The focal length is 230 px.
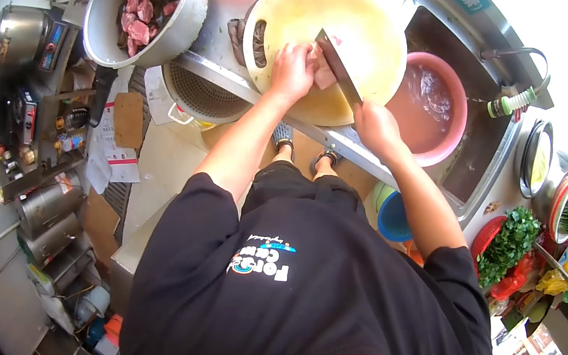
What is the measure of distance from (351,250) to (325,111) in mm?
352

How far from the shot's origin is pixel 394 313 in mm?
177

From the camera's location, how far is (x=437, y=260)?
278 mm

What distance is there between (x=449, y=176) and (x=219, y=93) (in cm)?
86.0

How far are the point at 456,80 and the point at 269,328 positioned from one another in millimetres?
815

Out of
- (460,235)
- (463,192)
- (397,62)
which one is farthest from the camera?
(463,192)

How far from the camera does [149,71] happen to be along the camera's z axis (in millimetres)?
1138

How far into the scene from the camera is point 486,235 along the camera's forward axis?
0.574 m

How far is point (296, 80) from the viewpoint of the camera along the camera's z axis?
0.383 m

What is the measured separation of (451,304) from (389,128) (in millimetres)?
291

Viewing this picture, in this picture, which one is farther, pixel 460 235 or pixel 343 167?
pixel 343 167

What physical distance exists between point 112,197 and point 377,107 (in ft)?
6.132

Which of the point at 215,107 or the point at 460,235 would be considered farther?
the point at 215,107

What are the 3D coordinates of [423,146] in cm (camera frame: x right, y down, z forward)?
(45.7, -9.6, 65.4)

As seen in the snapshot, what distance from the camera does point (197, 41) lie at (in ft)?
1.493

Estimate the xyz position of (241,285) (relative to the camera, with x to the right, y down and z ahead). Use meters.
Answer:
(-0.039, 0.097, 0.189)

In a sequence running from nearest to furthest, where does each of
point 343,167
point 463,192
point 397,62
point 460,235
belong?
point 460,235 → point 397,62 → point 463,192 → point 343,167

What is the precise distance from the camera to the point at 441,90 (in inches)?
22.84

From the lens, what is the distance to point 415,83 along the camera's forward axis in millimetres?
588

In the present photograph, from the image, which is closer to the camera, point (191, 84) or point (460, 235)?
point (460, 235)

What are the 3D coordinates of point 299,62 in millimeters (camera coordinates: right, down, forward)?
(26, -208, 381)

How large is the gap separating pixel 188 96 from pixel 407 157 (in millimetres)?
585

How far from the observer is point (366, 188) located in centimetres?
132.0
